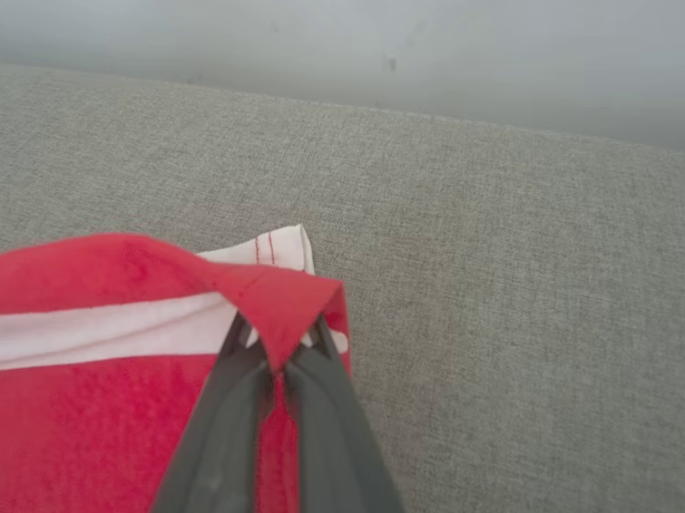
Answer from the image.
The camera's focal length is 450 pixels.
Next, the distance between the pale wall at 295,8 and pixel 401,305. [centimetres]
24.2 centimetres
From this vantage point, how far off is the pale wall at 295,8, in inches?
11.7 inches
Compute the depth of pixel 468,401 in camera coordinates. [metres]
0.138 metres
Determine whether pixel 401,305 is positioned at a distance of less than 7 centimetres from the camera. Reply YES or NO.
NO
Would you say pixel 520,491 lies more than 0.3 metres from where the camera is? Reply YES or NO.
NO
